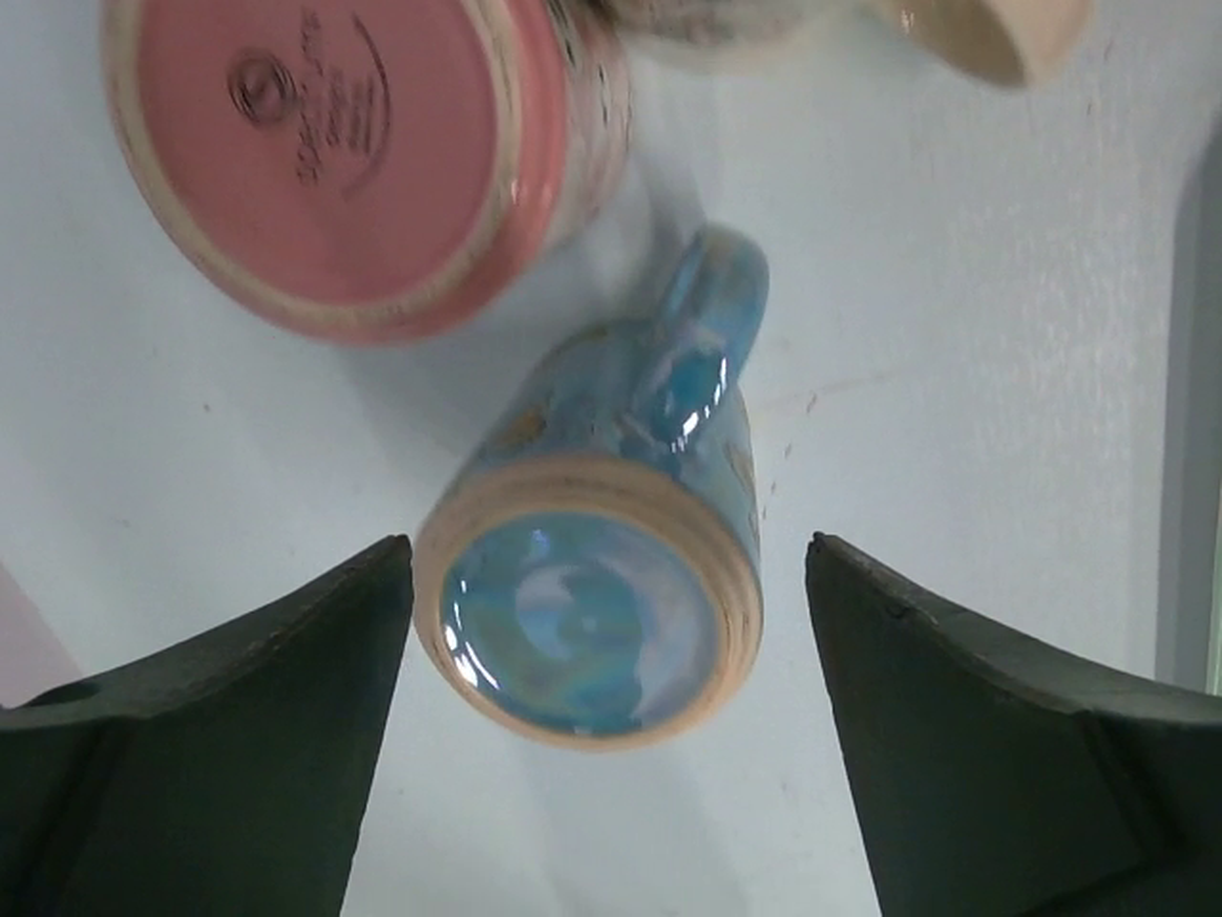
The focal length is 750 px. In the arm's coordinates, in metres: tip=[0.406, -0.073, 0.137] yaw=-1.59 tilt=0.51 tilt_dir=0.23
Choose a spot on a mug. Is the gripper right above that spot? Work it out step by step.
Mug: at (592, 602)
Spot straight below the gripper: (613, 535)
Offset right in the picture: about -0.006 m
Offset up in the picture: about -0.017 m
Picture right, in the arm's axes = (cos(yaw), sin(yaw)) = (cos(-1.59), sin(-1.59)) = (-0.019, -1.000)
Picture up, in the arm's axes = (-sin(yaw), cos(yaw)) = (1.000, -0.019)
Move = offset right * picture right + offset up * picture up = -0.006 * (-0.019, -1.000) + (-0.017) * (1.000, -0.019) = (-0.017, 0.006) m
Target = tip + move = (0.406, -0.073) + (-0.017, 0.006) = (0.389, -0.067) m
Distance to move = sqrt((-0.017)^2 + 0.006^2) = 0.018 m
Lined up (within 0.02 m)? 0.018 < 0.02, so yes
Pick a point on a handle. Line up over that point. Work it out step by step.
Handle: at (701, 335)
Spot straight below the gripper: (613, 535)
Offset right in the picture: about 0.016 m
Offset up in the picture: about 0.038 m
Picture right, in the arm's axes = (cos(yaw), sin(yaw)) = (cos(-1.59), sin(-1.59)) = (-0.019, -1.000)
Picture up, in the arm's axes = (-sin(yaw), cos(yaw)) = (1.000, -0.019)
Move = offset right * picture right + offset up * picture up = 0.016 * (-0.019, -1.000) + 0.038 * (1.000, -0.019) = (0.038, -0.017) m
Target = tip + move = (0.406, -0.073) + (0.038, -0.017) = (0.444, -0.090) m
Distance to move = sqrt(0.038^2 + (-0.017)^2) = 0.042 m
Already lined up (within 0.02 m)? 0.042 >= 0.02, so no
